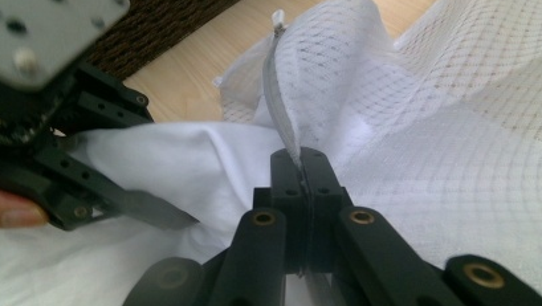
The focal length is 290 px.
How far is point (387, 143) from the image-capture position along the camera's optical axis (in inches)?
8.38

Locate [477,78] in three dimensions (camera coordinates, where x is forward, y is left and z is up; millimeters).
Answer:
(228, -165, 59)

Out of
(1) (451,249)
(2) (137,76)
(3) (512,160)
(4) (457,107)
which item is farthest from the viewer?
(2) (137,76)

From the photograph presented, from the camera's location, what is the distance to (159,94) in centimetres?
28.0

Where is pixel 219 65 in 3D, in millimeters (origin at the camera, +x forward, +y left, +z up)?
(283, 51, 86)

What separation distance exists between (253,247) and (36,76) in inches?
3.18

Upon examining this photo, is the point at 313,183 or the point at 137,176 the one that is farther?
the point at 137,176

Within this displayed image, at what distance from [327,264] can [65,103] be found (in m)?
0.142

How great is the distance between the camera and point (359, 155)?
0.678 feet

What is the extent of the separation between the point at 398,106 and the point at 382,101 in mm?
15

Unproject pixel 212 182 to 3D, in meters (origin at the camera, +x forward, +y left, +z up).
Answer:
(0.153, 0.031, -0.015)

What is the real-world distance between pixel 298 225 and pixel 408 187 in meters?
0.147

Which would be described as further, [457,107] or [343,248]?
[457,107]

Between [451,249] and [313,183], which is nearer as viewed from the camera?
[313,183]

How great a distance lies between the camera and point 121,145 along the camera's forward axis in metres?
0.148

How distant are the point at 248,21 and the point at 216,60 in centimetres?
5.7

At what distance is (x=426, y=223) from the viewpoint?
186 millimetres

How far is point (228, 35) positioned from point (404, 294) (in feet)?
0.980

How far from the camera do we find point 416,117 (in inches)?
8.77

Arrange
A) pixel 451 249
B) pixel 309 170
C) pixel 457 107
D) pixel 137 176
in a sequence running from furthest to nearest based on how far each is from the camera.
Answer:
pixel 457 107 → pixel 451 249 → pixel 137 176 → pixel 309 170

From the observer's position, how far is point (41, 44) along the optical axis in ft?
0.280

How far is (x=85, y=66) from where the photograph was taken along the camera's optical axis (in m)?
0.149

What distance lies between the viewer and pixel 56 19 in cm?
8.9
